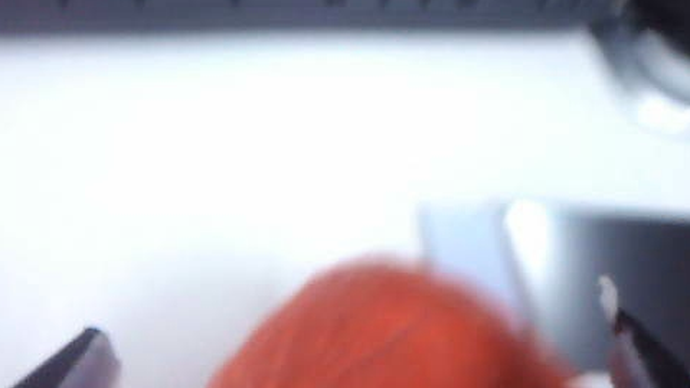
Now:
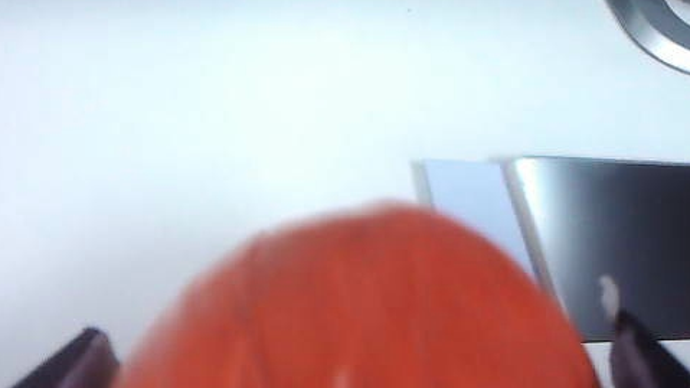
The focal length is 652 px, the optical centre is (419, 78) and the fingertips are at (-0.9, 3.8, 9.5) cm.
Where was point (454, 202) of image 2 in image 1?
[451, 246]
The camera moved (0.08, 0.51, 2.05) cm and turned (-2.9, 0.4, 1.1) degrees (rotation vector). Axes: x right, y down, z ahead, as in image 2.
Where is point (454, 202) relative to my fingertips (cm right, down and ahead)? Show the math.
In image 1: (451, 246)
Lens distortion: small
Corrected for the turn = (451, 246) rotated by (2.9, -0.4, -1.1) degrees = (449, 211)
Shift in y = 211 − 202 = 9 px, too small to triangulate
Depth by eye ≈ 18.8 cm
Right of the camera = (x − centre x) × depth ÷ focal length = (454 − 419) × 18.8 ÷ 652 = 1.0 cm
Down from the camera = (y − centre y) × depth ÷ focal length = (202 − 78) × 18.8 ÷ 652 = 3.6 cm
From the fingertips = (right, down, depth) − fingertips = (1.0, 3.6, 18.8) − (-0.9, 3.8, 9.5) = (1.9, -0.2, 9.3) cm
Would the fingertips close on that exact spot? no
